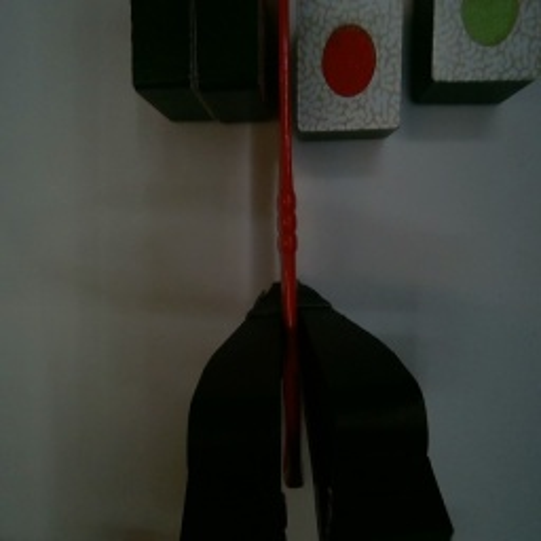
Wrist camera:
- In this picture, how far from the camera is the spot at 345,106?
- about 11.5 centimeters
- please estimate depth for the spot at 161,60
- about 10.5 centimeters
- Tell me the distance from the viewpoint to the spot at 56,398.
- about 15.8 centimeters
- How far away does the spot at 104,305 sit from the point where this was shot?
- about 15.2 centimeters
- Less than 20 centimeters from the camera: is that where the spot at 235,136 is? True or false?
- true
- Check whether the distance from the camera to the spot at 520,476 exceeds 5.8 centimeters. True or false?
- true
